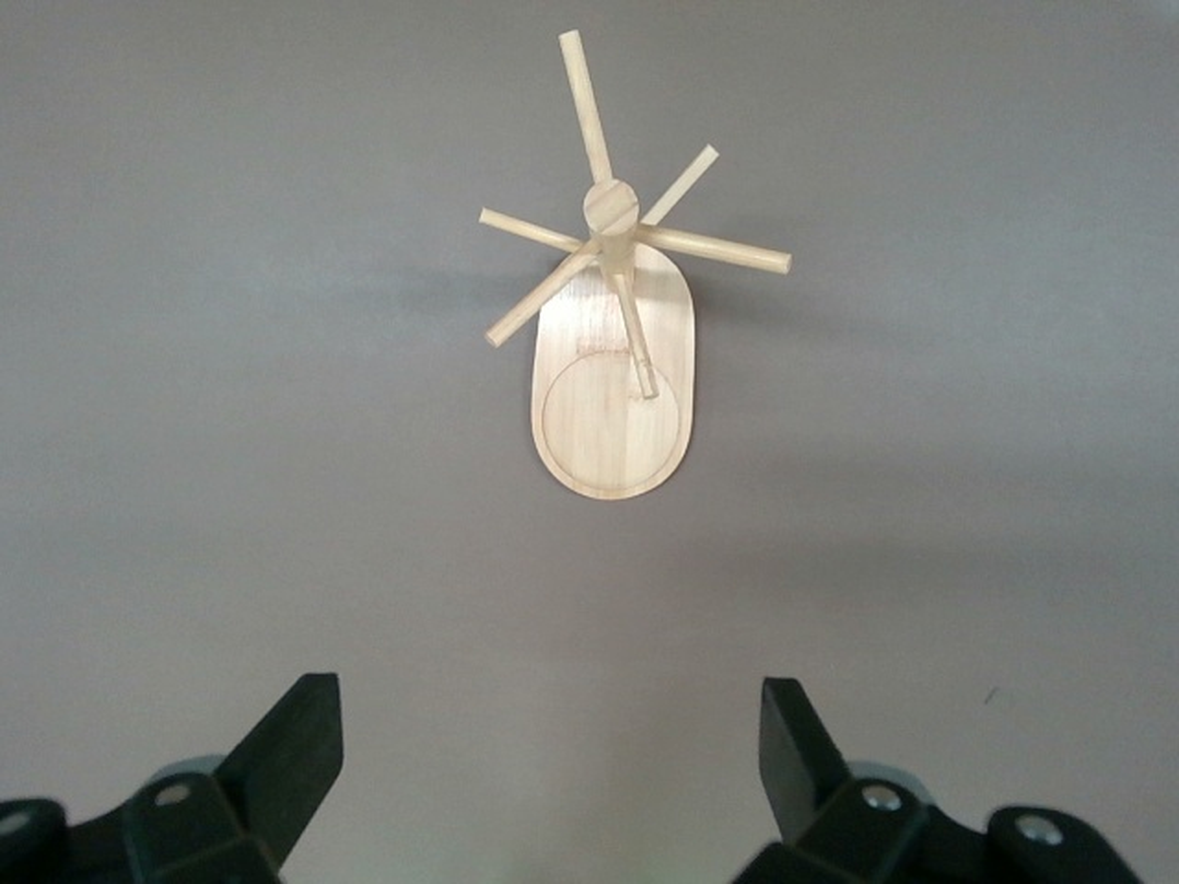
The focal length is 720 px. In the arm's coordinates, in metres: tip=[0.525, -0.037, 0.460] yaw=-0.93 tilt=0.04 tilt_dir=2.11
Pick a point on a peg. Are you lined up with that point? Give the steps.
Peg: at (581, 105)
Where the gripper would land: (606, 477)
Offset right in the image ~ -0.001 m
Offset up in the image ~ 0.213 m
Image right, in the arm's axes = (cos(yaw), sin(yaw)) = (cos(-0.93), sin(-0.93)) = (0.598, -0.802)
Image up, in the arm's axes = (-sin(yaw), cos(yaw)) = (0.802, 0.598)
Move = offset right * image right + offset up * image up = -0.001 * (0.598, -0.802) + 0.213 * (0.802, 0.598) = (0.170, 0.128) m
Goal = tip + move = (0.525, -0.037) + (0.170, 0.128) = (0.695, 0.091) m
Length of the move = sqrt(0.170**2 + 0.128**2) = 0.213 m
Lined up (within 0.02 m)? 0.213 >= 0.02, so no
